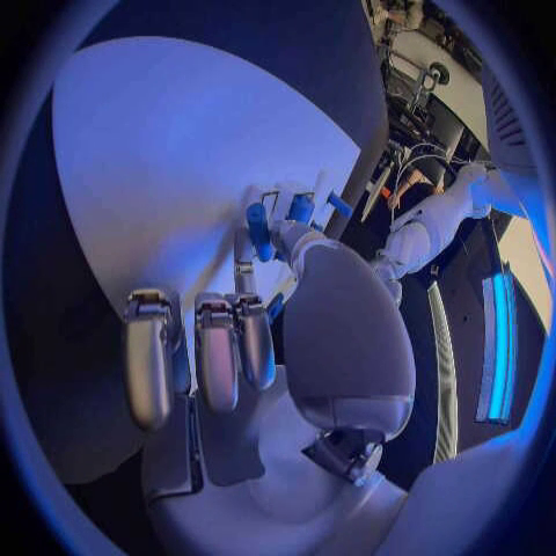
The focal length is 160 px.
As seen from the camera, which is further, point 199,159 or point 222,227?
point 222,227

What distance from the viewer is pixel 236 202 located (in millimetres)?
109

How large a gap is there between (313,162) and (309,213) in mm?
55

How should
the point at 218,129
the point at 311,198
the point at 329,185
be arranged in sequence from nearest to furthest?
the point at 218,129 < the point at 311,198 < the point at 329,185

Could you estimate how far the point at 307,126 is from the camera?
11.3cm

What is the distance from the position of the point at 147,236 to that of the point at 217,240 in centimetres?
5.4

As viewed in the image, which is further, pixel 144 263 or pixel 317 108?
pixel 317 108

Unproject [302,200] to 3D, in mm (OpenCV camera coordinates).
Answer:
(27, -56, 135)

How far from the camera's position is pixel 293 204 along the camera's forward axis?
132mm

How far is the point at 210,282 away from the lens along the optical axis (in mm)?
137

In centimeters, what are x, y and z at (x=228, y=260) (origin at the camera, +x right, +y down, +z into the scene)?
(-4.2, -1.3, 14.1)

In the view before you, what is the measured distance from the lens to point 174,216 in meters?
0.08

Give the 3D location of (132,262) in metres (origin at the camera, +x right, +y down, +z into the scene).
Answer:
(-0.080, -0.007, 0.067)

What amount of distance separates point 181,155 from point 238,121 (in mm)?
36

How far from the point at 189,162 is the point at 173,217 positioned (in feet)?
0.09

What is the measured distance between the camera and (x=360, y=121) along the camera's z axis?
0.18 metres

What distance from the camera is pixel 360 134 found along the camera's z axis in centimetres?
21.0

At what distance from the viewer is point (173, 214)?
0.08 m

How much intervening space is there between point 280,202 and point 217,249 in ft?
0.20

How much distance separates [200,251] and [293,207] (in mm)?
84

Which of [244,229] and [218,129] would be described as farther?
[244,229]

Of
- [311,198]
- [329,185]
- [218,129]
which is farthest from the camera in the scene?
[329,185]

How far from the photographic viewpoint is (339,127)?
15.0 centimetres
